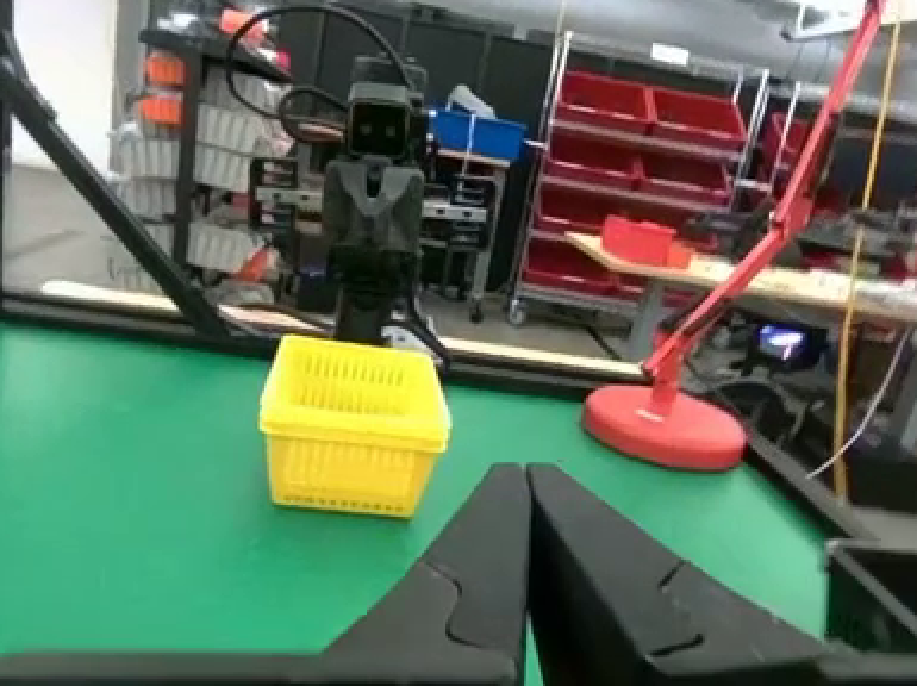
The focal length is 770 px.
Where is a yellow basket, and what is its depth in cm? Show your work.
Location: (317, 425)
Edges: (261, 417), (445, 440)
Span in the image = sqrt((445 - 261)**2 + (440 - 417)**2) = 185 px
Physical span ~ 10.8 cm
Distance = focal length * physical span / span in the image = 770 * 10.8 / 185 = 45.0 cm
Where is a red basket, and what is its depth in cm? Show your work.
Location: (603, 103)
Edges: (561, 94), (652, 111)
Span in the image = sqrt((652 - 561)**2 + (111 - 94)**2) = 93 px
Physical span ~ 48.7 cm
Distance = focal length * physical span / span in the image = 770 * 48.7 / 93 = 403.2 cm
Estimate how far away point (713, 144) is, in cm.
414.1
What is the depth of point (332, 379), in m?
0.580
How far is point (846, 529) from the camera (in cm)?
55.4
